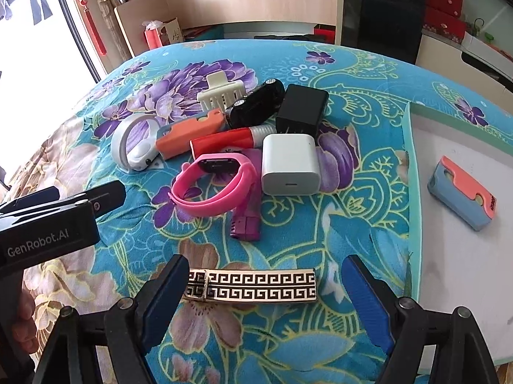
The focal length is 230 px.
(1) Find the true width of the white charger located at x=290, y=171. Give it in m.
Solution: about 0.040 m
